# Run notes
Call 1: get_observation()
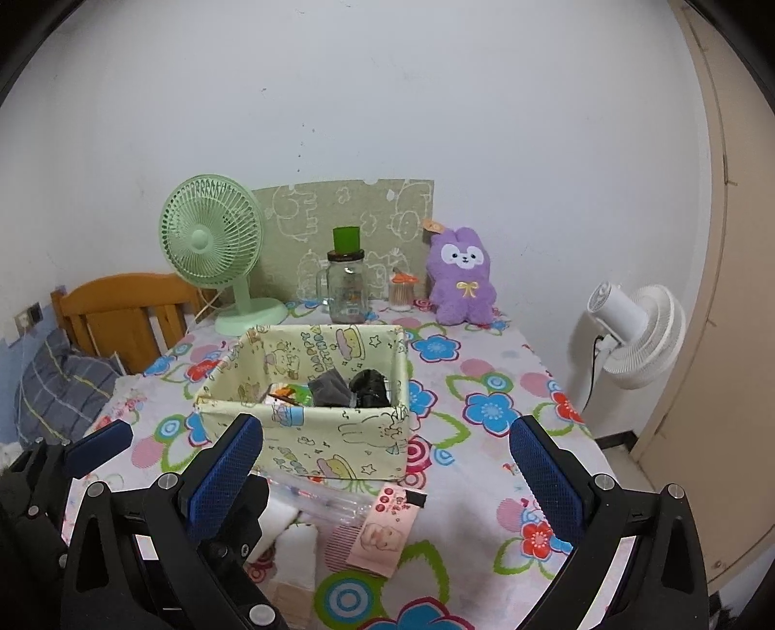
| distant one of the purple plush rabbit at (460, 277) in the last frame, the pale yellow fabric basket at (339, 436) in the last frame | the purple plush rabbit |
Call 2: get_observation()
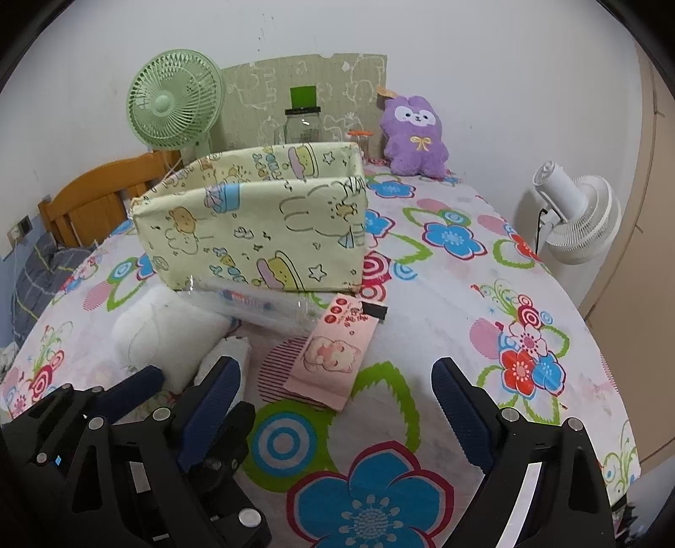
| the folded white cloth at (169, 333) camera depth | 15.4 centimetres |
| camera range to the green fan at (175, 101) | 30.3 centimetres |
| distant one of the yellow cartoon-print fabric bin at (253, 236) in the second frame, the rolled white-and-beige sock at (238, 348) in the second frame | the yellow cartoon-print fabric bin |
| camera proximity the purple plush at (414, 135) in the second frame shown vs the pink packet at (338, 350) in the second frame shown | the pink packet |
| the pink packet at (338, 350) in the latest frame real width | 3.9 centimetres |
